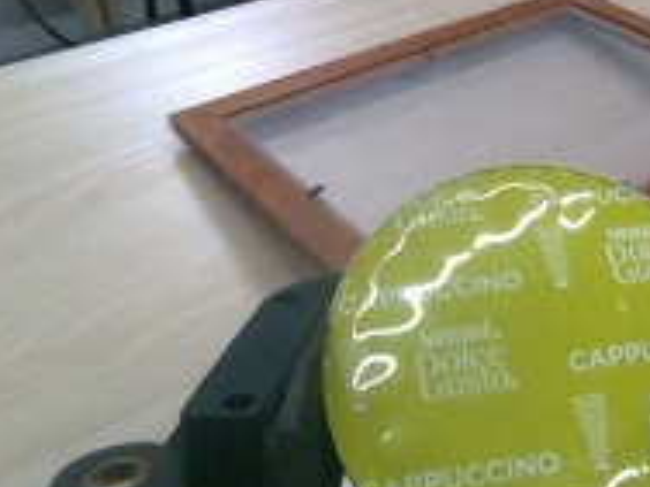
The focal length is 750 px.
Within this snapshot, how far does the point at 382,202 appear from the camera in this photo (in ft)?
1.058

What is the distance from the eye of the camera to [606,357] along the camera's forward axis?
79 millimetres

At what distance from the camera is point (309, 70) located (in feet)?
1.264

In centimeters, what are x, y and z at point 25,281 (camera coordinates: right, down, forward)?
(-11.1, 1.5, 31.0)

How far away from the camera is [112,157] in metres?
0.361

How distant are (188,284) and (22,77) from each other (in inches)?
6.38

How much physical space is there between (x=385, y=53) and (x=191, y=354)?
194mm

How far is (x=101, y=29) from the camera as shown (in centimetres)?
152.9

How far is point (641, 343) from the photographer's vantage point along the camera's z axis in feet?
0.259

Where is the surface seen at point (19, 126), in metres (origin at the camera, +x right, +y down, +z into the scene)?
(-0.135, -0.052, 0.375)

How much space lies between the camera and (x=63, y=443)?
0.262m

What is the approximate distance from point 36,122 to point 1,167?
0.104 ft

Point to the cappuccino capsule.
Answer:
(541, 381)

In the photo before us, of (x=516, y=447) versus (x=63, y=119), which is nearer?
(x=516, y=447)

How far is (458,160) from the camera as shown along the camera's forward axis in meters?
0.350

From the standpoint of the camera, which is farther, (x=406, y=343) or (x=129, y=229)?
(x=129, y=229)

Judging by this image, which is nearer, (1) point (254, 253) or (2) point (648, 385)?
(2) point (648, 385)

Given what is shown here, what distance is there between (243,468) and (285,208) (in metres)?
0.227
